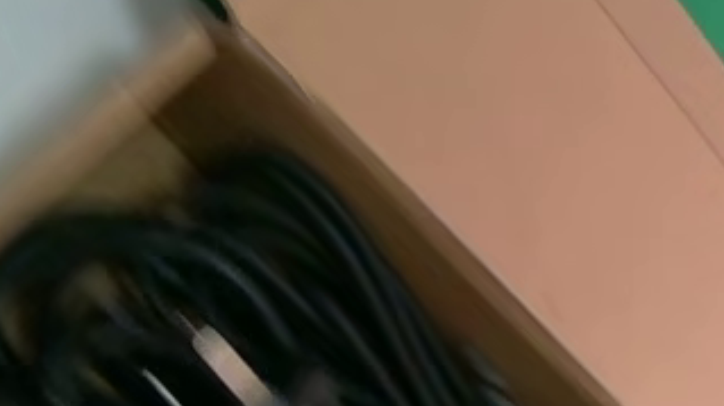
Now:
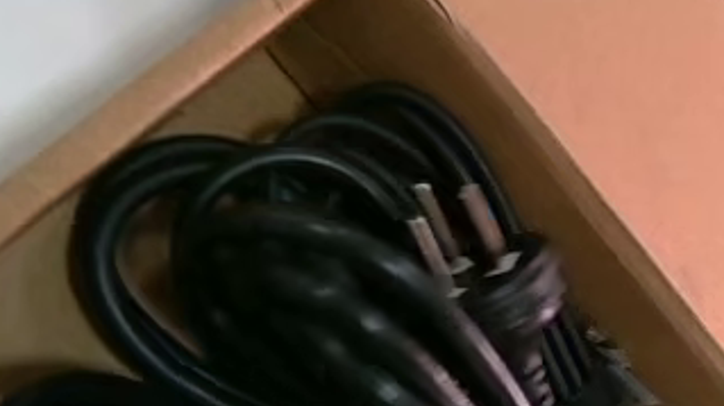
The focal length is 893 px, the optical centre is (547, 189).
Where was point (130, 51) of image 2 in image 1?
[12, 130]
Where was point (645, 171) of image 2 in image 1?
[512, 207]
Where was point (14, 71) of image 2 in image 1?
out of view
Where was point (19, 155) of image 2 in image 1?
out of view
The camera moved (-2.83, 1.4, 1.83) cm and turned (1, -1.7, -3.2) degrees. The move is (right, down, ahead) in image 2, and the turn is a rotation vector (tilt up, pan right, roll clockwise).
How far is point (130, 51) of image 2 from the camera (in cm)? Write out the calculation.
Same point in image 1: (12, 130)
Lens distortion: small
With the camera's turn undone = (12, 130) rotated by (-1, 1.7, 3.2) degrees = (52, 118)
Shift in x = 52 - 130 = -78 px
Pixels from centre = 52 - 547 = -495 px
Depth = (focal length × move right - pixels from centre × move ahead) / shift = (893 × (-2.83) - (-495) × 1.83) / (-78) = (-2527.19 - (-905.85)) / (-78) = -1621.34 / (-78) = 20.8 cm
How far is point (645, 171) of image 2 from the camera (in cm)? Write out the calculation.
Same point in image 1: (512, 207)
Lens distortion: small
With the camera's turn undone = (512, 207) rotated by (-1, 1.7, 3.2) degrees = (537, 221)
Shift in x = 537 - 645 = -108 px
Pixels from centre = 537 - 547 = -10 px
Depth = (focal length × move right - pixels from centre × move ahead) / shift = (893 × (-2.83) - (-10) × 1.83) / (-108) = (-2527.19 - (-18.3)) / (-108) = -2508.89 / (-108) = 23.2 cm
